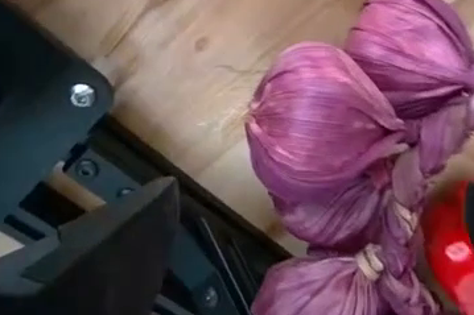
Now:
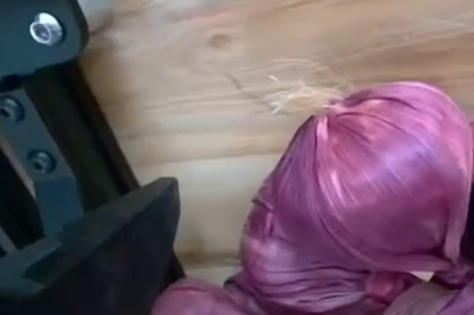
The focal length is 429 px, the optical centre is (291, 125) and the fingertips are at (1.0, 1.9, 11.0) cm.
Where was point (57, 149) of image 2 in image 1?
[134, 182]
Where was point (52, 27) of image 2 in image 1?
[86, 91]
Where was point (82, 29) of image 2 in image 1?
[107, 85]
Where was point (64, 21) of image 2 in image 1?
[92, 84]
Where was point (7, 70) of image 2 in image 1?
[70, 144]
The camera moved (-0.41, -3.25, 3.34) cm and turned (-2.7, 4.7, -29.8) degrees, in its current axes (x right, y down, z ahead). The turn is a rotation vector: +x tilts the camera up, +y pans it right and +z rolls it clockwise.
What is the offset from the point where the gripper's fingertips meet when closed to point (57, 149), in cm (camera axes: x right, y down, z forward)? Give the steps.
Match in image 1: (134, 182)
Lens distortion: small
Without the rotation = (134, 182) rotated by (2.7, -4.7, 29.8) degrees = (92, 67)
Parallax in y = 67 − 149 = -82 px
Pixels from centre = 67 − 125 = -58 px
Depth = (focal length × move down − pixels from centre × move ahead) ÷ parallax = (429 × (-3.25) − (-58) × 3.34) ÷ (-82) = (-1394.25 − (-193.72)) ÷ (-82) = -1200.53 ÷ (-82) = 14.6 cm
Right of the camera = (x − centre x) × depth ÷ focal length = (57 − 291) × 14.6 ÷ 429 = -8.0 cm
Down from the camera = (y − centre y) × depth ÷ focal length = (149 − 125) × 14.6 ÷ 429 = 0.8 cm
Offset = (right, down, depth) − fingertips = (-8.0, 0.8, 14.6) − (1.0, 1.9, 11.0) = (-9.0, -1.1, 3.6) cm
Would the fingertips close on that exact spot? no
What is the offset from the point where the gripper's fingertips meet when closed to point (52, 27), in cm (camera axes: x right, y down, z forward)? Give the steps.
Match in image 1: (86, 91)
Lens distortion: small
Without the rotation = (86, 91) rotated by (2.7, -4.7, 29.8) degrees = (92, -42)
Parallax in y = -42 − 27 = -69 px
Pixels from centre = -42 − 125 = -167 px
Depth = (focal length × move down − pixels from centre × move ahead) ÷ parallax = (429 × (-3.25) − (-167) × 3.34) ÷ (-69) = (-1394.25 − (-557.78)) ÷ (-69) = -836.47 ÷ (-69) = 12.1 cm
Right of the camera = (x − centre x) × depth ÷ focal length = (52 − 291) × 12.1 ÷ 429 = -6.7 cm
Down from the camera = (y − centre y) × depth ÷ focal length = (27 − 125) × 12.1 ÷ 429 = -2.8 cm
Offset = (right, down, depth) − fingertips = (-6.7, -2.8, 12.1) − (1.0, 1.9, 11.0) = (-7.7, -4.7, 1.1) cm
Would the fingertips close on that exact spot? no
